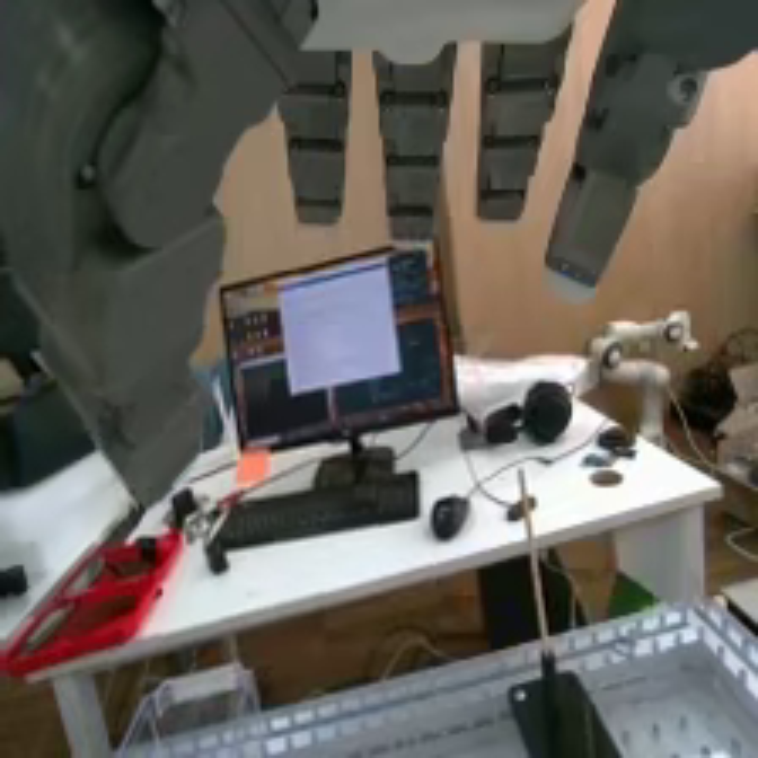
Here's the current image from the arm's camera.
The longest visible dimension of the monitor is 51.6cm.
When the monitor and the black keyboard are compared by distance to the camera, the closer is the black keyboard.
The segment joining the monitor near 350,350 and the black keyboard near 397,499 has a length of 30.0cm.
